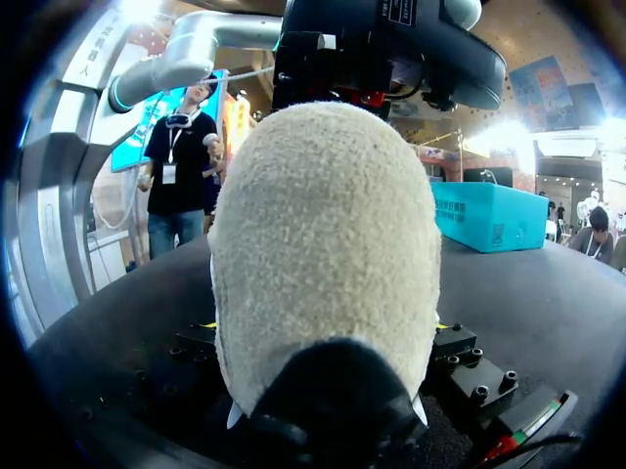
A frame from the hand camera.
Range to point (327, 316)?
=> 4.2 centimeters.
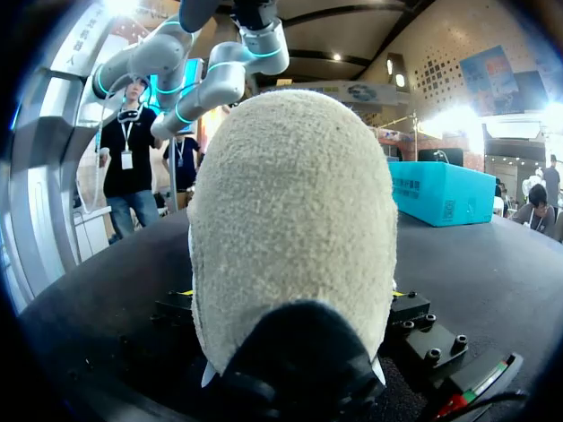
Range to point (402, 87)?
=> 421.6 centimeters.
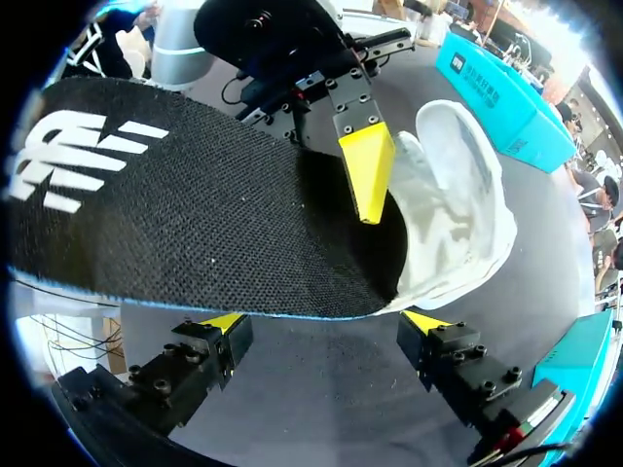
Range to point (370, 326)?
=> 18.2 centimeters.
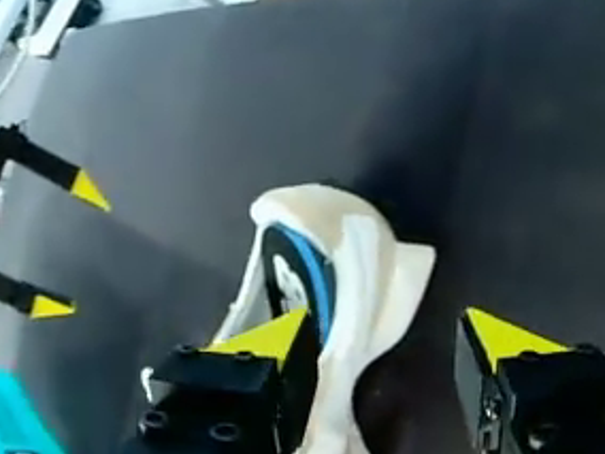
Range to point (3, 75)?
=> 330.8 centimeters.
